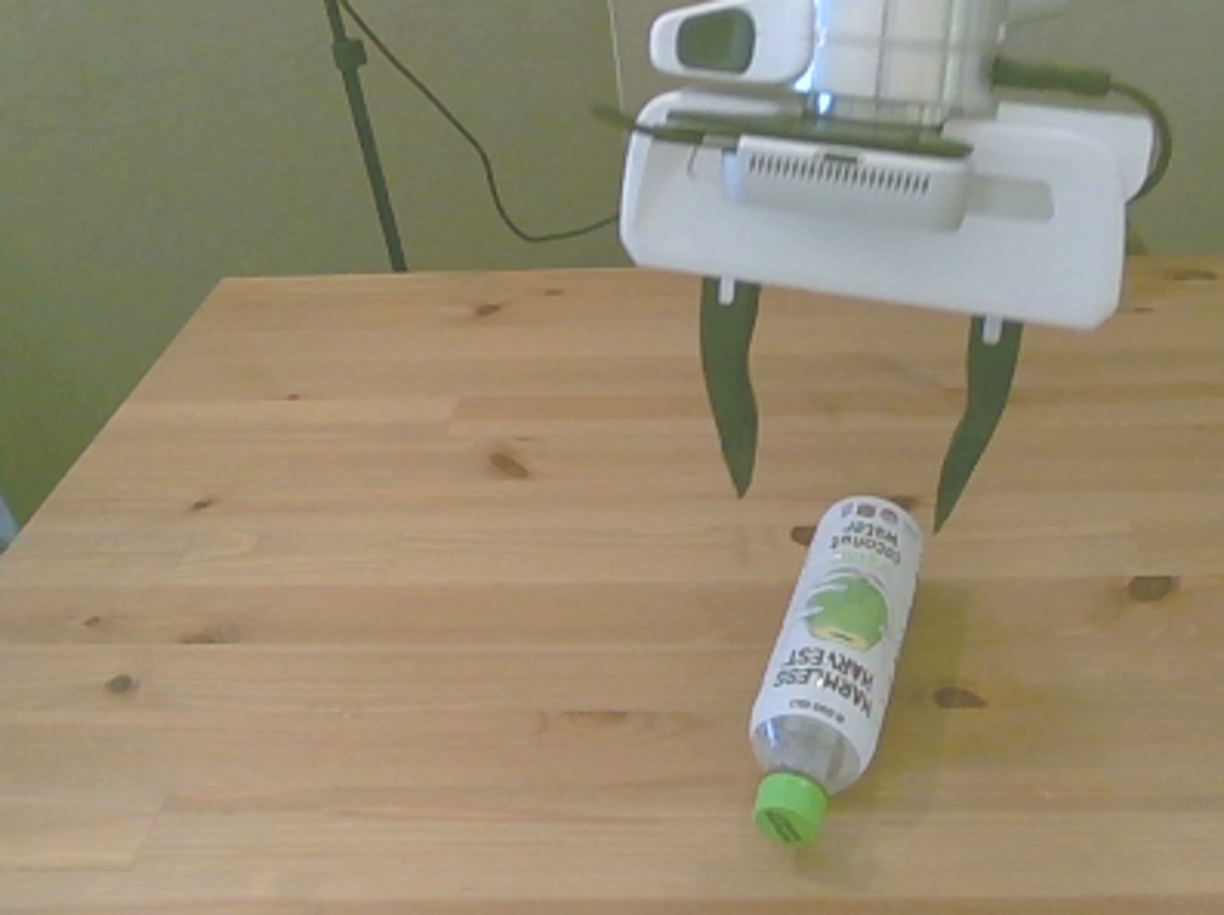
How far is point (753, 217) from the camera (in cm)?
47.6
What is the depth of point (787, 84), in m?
0.438
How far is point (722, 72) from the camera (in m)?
0.448
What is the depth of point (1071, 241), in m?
0.447
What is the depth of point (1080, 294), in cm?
45.1
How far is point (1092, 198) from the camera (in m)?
0.440
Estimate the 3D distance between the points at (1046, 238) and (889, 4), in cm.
10.5
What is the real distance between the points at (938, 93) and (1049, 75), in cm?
4.8
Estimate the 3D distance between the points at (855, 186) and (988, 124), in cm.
5.5
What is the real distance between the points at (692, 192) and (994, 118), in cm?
12.1
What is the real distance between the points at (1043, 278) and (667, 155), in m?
0.154
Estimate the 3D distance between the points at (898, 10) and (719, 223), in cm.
11.3
